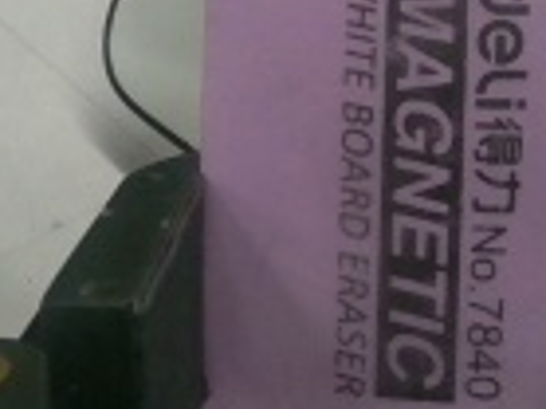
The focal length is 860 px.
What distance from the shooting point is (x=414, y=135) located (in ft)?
0.26

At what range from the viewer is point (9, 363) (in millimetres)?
67

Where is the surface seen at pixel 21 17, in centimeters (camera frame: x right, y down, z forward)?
(-11.4, -8.6, 39.9)

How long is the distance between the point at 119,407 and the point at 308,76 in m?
0.04

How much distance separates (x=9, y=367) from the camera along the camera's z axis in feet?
0.22

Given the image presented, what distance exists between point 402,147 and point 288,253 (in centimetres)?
1.5

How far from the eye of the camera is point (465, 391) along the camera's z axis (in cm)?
8.2

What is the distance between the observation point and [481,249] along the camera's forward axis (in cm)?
8.0

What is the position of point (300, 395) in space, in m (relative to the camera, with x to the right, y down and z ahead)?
(0.003, 0.019, 0.086)

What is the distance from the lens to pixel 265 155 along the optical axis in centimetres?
8.3

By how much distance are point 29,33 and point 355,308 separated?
336mm

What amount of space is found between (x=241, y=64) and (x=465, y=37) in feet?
0.07

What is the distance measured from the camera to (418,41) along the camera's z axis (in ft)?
0.26

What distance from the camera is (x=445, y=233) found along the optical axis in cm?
8.0

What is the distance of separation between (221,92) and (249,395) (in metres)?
0.03

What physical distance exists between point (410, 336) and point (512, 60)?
28 millimetres

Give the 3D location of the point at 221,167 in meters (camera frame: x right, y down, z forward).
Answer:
(-0.005, -0.004, 0.085)

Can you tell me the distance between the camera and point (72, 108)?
335 millimetres
